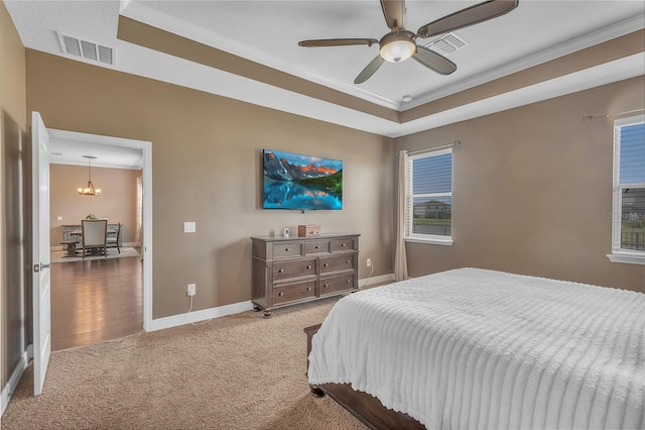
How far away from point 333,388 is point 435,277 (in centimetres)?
121

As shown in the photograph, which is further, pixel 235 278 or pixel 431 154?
pixel 431 154

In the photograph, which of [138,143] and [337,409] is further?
[138,143]

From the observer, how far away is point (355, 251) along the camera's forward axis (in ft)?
14.3

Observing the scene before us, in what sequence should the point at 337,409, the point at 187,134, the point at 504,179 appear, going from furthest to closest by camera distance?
the point at 504,179 > the point at 187,134 > the point at 337,409

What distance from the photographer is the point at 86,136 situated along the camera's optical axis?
9.32ft

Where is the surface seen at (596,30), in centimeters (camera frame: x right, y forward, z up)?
(252, 276, 169)

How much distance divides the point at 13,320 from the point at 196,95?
2.61 m

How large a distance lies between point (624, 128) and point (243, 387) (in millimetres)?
4446

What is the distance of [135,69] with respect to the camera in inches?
116

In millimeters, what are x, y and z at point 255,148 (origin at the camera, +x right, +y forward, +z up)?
(-873, 3906, 860)

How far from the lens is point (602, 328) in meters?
1.40

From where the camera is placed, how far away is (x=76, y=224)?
9.27m

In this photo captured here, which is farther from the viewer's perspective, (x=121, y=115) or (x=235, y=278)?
(x=235, y=278)

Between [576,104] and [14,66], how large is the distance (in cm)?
533

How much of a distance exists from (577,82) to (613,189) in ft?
3.92

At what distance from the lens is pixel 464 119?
4.45m

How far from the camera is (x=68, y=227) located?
8.94m

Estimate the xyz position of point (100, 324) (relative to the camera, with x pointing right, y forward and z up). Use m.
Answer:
(-2.49, 3.36, -1.22)

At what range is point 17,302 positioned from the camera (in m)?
2.34

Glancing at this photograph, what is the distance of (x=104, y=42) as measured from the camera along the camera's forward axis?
8.15 ft

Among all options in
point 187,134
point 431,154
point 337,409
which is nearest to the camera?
point 337,409

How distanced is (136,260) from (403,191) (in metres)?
6.65
